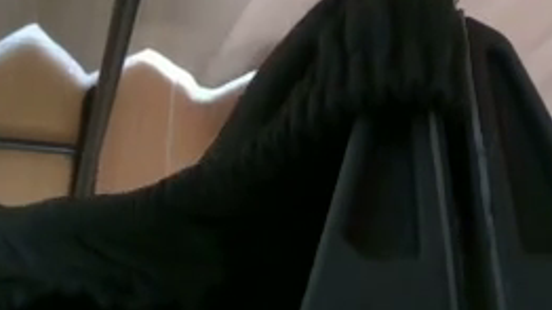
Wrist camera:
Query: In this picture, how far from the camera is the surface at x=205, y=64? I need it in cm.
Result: Estimated at 128.8 cm.
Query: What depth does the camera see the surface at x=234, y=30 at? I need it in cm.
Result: About 116.2 cm.
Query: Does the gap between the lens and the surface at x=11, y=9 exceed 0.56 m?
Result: yes
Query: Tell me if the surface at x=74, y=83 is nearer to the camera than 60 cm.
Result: no
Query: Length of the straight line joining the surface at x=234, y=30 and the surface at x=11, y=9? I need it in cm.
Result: Close to 37.5 cm.
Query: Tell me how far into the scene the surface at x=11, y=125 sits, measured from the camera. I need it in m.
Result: 1.249 m from the camera.
